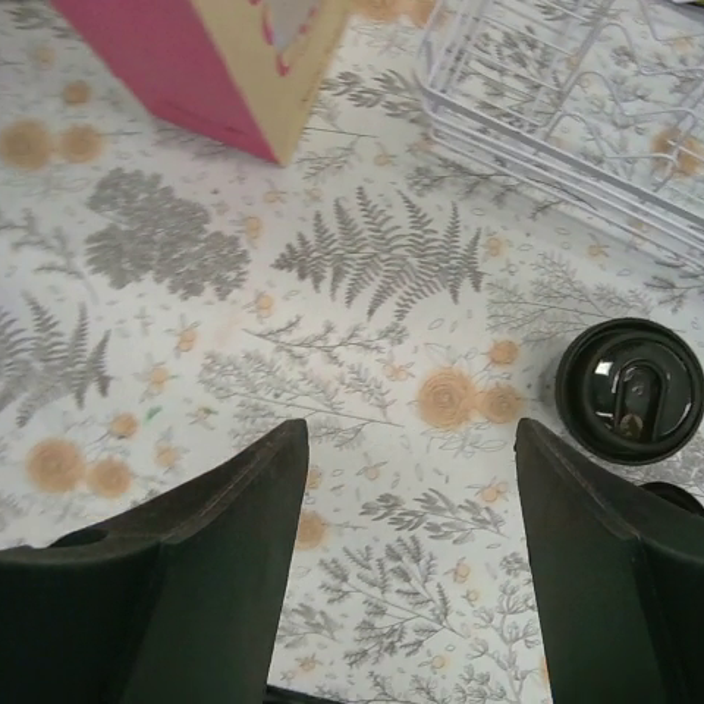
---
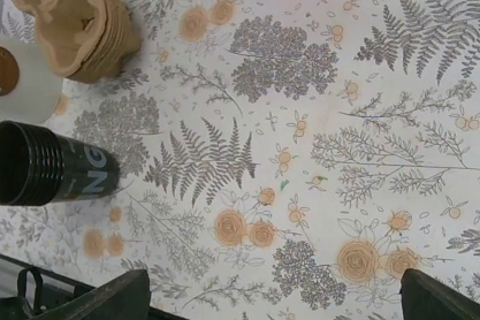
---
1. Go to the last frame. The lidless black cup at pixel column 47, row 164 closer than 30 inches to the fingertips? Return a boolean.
True
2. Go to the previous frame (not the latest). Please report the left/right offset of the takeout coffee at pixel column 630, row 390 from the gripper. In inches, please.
Right by 4.9 inches.
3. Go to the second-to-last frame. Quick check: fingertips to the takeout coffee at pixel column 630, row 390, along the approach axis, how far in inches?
Approximately 4.7 inches.
